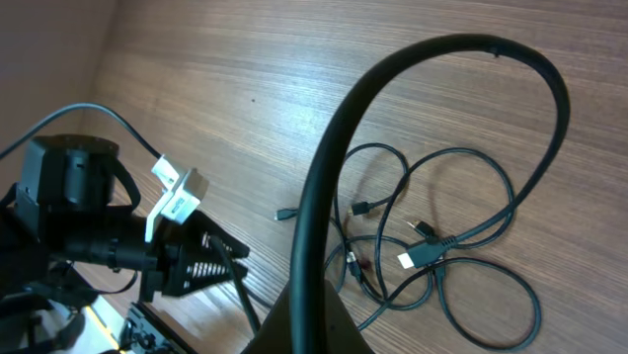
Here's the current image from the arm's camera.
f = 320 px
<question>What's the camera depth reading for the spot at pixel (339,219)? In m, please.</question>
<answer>Approx. 0.451 m</answer>
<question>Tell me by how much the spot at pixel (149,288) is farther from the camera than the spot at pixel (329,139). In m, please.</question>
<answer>Approx. 0.240 m</answer>
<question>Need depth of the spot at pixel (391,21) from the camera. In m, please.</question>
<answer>Approx. 0.446 m</answer>
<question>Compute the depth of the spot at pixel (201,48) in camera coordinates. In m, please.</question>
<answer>Approx. 0.612 m</answer>
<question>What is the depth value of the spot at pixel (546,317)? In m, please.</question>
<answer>Approx. 0.337 m</answer>
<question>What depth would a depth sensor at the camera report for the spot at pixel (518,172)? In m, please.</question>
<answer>Approx. 0.361 m</answer>
